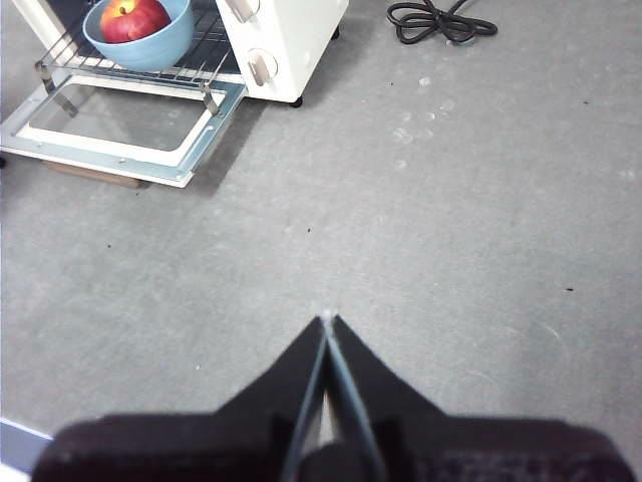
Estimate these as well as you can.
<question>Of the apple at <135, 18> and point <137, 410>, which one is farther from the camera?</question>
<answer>apple at <135, 18></answer>
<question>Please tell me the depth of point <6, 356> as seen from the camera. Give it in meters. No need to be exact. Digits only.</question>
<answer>0.43</answer>
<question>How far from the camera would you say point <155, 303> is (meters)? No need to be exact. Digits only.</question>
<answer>0.44</answer>
